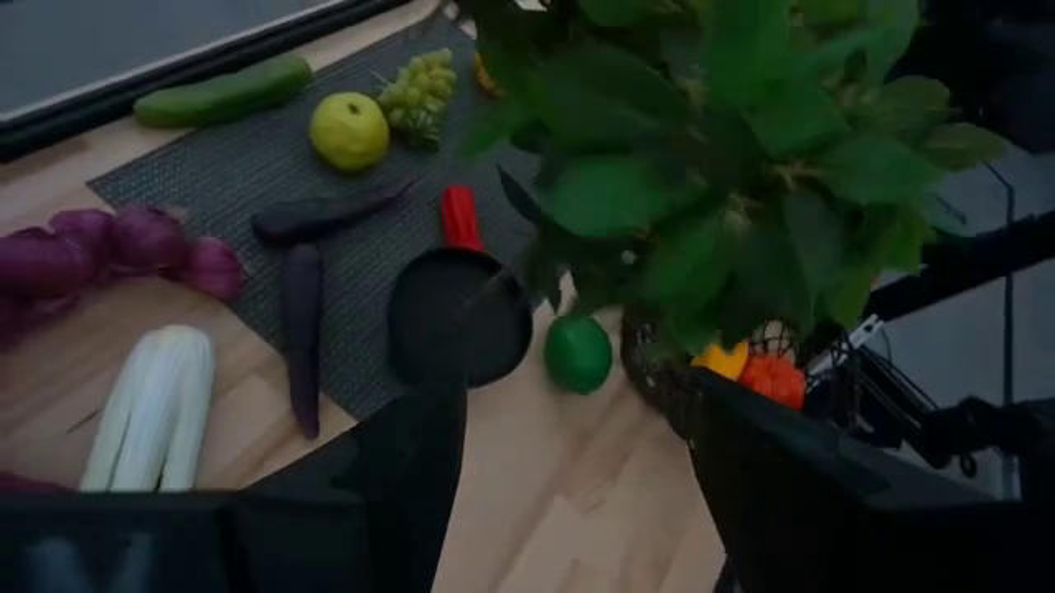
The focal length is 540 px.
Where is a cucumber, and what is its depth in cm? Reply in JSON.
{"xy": [233, 96], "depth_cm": 50.1}
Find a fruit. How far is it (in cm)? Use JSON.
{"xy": [350, 126], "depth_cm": 51.0}
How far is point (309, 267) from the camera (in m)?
0.45
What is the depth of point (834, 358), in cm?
70.7
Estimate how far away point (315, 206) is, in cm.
49.1
